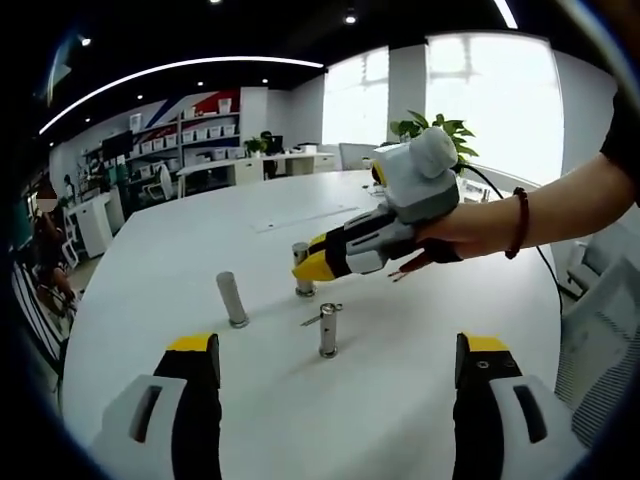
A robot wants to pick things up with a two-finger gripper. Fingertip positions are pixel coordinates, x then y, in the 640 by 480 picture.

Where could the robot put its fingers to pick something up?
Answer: [[213, 305], [249, 294]]

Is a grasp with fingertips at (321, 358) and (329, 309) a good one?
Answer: Yes

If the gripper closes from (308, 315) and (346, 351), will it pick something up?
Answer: Yes

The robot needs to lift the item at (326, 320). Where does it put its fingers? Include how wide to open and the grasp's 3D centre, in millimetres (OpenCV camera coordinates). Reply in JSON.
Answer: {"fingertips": [[309, 332], [346, 331]], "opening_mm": 32, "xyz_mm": [-4, 78, 174]}

